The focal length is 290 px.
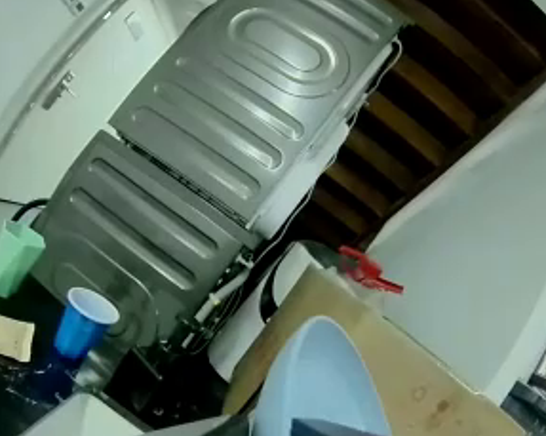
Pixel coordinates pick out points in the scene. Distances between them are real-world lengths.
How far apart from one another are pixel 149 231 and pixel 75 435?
48.5cm

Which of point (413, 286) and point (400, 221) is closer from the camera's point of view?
point (413, 286)

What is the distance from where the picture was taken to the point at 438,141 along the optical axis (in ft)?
5.592

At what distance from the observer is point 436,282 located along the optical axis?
4.042ft

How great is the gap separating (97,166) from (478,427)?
104.7cm

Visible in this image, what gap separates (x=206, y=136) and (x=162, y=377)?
57.2cm

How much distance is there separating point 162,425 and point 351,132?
1.954 meters

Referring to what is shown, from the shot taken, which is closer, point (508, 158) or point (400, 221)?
point (508, 158)

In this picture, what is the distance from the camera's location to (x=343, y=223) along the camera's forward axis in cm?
234.9

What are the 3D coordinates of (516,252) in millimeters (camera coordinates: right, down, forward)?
(901, 88, 888)

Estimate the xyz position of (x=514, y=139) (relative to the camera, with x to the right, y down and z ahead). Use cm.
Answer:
(135.9, -49.9, 138.8)

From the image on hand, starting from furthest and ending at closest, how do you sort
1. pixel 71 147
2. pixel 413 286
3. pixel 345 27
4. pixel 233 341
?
pixel 71 147, pixel 413 286, pixel 233 341, pixel 345 27

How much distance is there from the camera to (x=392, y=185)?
196.4 cm

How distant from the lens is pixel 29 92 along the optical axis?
1.656m

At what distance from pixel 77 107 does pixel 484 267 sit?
297.2cm

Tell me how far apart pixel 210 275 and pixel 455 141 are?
1693 millimetres

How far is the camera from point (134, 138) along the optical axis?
0.698 m

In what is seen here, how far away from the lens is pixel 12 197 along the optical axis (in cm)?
195.2

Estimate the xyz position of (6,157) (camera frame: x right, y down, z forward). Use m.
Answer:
(-2.000, -0.562, 1.731)

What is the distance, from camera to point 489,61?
129.3 centimetres

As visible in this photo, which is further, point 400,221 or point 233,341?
point 400,221

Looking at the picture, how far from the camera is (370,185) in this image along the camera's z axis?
2115 millimetres

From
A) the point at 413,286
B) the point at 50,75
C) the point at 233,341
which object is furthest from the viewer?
the point at 50,75
